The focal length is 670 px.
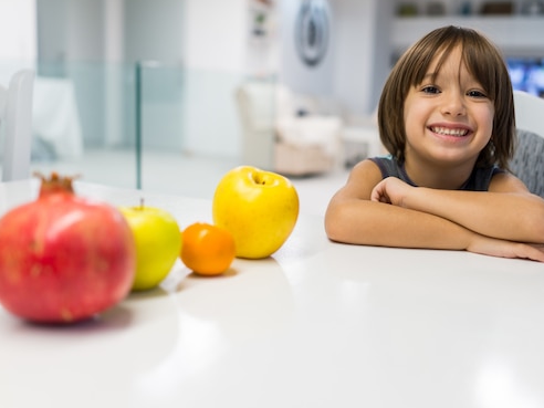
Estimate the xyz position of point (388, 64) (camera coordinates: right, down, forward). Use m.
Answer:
(1.92, -2.30, 10.99)

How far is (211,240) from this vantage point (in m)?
0.71

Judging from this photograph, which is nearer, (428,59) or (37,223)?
(37,223)

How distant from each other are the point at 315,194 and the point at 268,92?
0.89 metres

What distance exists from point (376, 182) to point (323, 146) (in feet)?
17.3

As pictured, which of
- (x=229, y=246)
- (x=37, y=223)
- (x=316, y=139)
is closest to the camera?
(x=37, y=223)

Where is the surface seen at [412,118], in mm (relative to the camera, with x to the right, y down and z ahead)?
(239, -145, 1132)

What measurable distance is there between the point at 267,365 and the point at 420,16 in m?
10.9

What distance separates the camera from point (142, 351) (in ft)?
1.71

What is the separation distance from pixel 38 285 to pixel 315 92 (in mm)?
10273

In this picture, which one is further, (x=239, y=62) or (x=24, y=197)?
(x=239, y=62)

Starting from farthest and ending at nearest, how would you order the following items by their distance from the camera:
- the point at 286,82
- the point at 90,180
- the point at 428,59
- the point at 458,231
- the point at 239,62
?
the point at 286,82 → the point at 239,62 → the point at 90,180 → the point at 428,59 → the point at 458,231

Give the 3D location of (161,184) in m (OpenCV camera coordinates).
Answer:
(-0.67, -0.12, 4.14)

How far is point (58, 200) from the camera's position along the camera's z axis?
0.52 metres

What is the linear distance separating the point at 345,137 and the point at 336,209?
19.6 ft

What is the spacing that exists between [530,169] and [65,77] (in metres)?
3.89

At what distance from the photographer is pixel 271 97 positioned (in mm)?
5272

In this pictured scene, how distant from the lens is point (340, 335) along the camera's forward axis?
57 cm

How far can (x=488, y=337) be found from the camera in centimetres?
58

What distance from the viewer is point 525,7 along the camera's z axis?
31.7 ft

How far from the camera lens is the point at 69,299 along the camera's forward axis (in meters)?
0.51

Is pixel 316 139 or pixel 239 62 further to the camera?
pixel 239 62

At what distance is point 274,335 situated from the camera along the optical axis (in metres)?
0.57
